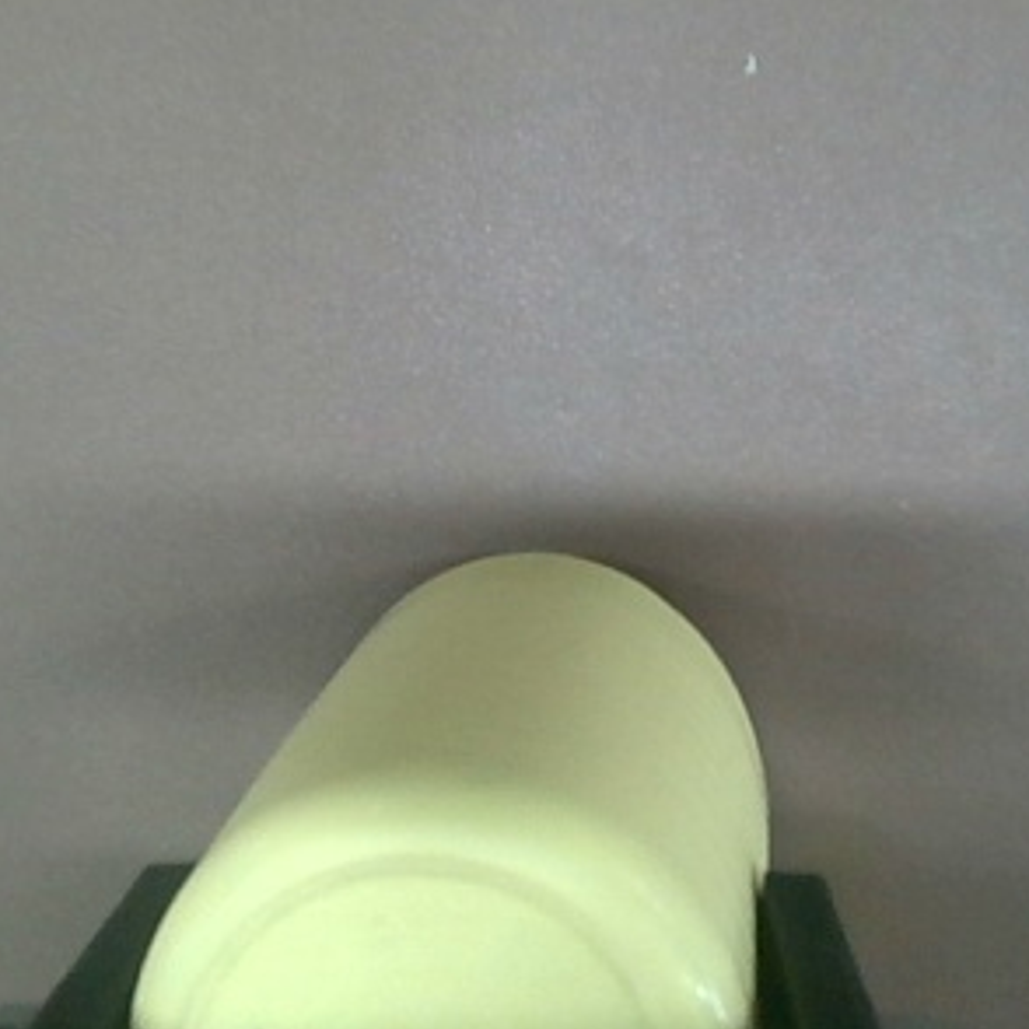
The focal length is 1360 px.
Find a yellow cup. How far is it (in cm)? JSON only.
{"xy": [446, 1002], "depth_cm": 11.7}
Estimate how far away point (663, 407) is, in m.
0.200
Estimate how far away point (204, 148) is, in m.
0.206
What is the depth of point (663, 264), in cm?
20.0
